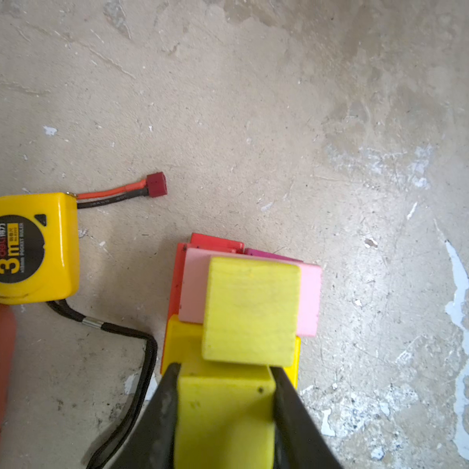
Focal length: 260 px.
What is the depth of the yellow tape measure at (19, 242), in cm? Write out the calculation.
True span ≈ 5.6 cm
Edges: (17, 195), (22, 303)
Span in the image = √((22 - 17)² + (303 - 195)²) = 108 px
Distance = focal length · true span / span in the image = 260 · 5.6 / 108 = 13.5 cm
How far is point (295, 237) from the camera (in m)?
0.175
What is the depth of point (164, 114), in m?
0.178
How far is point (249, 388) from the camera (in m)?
0.077
